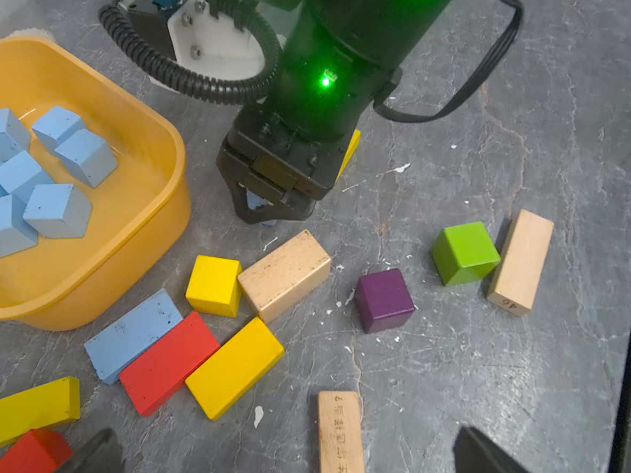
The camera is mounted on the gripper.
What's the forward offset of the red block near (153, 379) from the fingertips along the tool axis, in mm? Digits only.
100
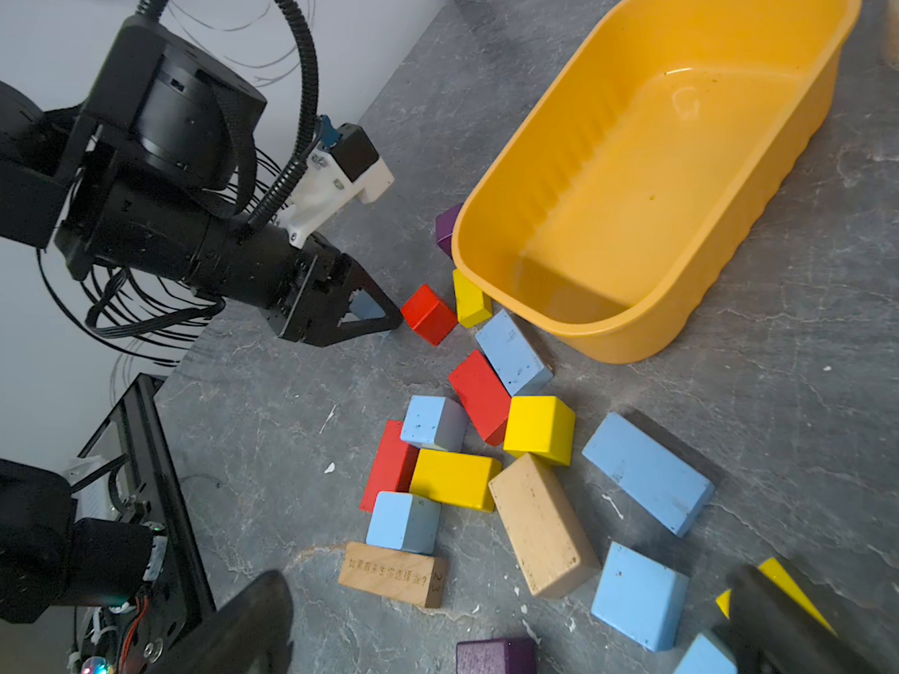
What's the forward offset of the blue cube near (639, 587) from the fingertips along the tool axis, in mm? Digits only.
64
